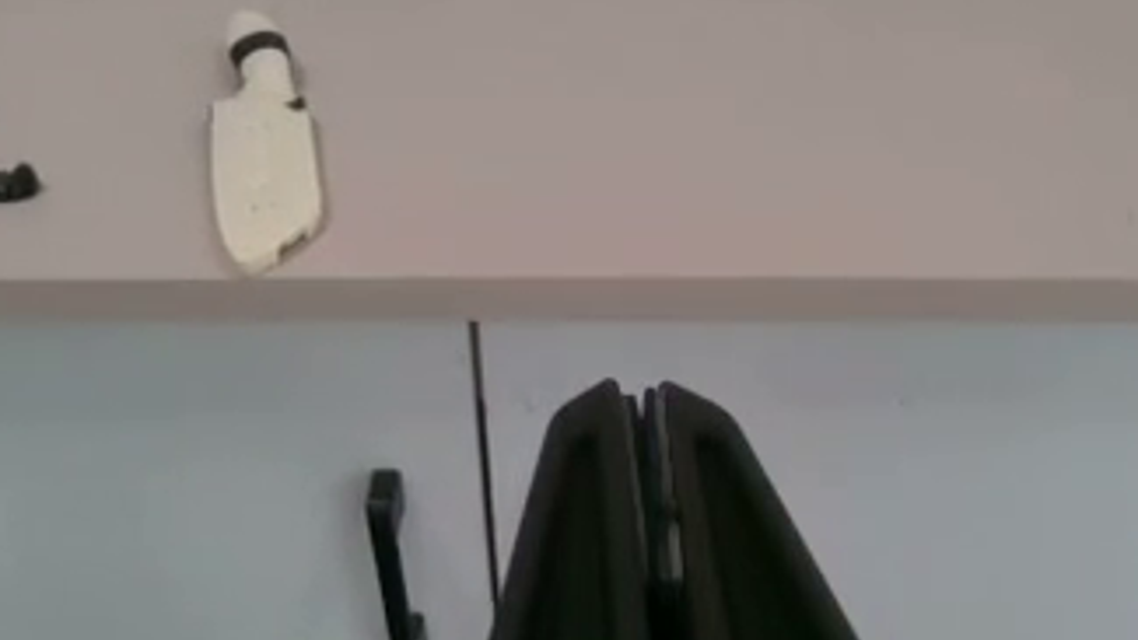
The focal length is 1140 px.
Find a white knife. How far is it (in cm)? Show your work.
Pixel: (267, 190)
Endpoints: (211, 147), (312, 135)
Apparent size = sqrt((312 - 211)^2 + (147 - 135)^2) = 102 px
Physical size: about 4.2 cm
Distance = focal length * physical size / apparent size = 1140 * 4.2 / 102 = 46.9 cm
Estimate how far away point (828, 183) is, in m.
0.462
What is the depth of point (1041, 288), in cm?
42.1
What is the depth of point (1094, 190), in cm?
45.4
